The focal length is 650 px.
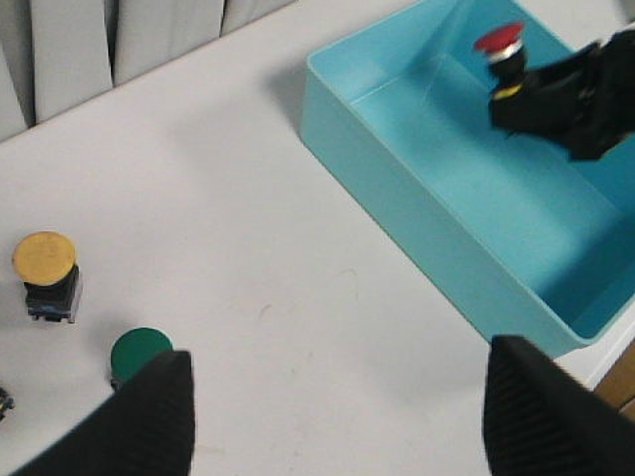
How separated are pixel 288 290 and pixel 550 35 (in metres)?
0.346

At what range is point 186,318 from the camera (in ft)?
1.742

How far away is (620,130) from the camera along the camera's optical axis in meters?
0.423

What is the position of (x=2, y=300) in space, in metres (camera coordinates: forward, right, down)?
(0.513, -0.235, 0.046)

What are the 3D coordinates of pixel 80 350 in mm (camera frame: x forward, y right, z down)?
(507, -175, 84)

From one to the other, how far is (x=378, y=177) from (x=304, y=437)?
0.216 metres

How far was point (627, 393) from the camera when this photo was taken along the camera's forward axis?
1.415 meters

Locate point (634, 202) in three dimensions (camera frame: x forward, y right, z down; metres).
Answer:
(0.632, 0.313, -0.035)

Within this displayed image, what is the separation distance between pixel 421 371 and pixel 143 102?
349 mm

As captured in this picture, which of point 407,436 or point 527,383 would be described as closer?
point 527,383

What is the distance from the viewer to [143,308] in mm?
529

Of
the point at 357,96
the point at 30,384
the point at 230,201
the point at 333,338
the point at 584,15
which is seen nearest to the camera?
the point at 30,384

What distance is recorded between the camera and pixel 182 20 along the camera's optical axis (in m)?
0.604

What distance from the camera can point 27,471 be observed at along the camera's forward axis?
0.080 meters

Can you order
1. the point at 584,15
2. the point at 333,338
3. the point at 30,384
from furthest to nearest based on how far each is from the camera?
the point at 584,15 → the point at 333,338 → the point at 30,384

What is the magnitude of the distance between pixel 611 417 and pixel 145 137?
0.562m

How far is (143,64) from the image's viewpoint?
0.619m

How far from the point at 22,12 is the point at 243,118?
8.25 inches

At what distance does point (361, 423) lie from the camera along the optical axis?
0.517m

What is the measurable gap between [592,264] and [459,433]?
219 mm

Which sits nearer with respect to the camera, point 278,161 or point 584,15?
point 278,161

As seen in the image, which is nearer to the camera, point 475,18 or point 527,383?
point 527,383

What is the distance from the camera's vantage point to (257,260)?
56.6cm
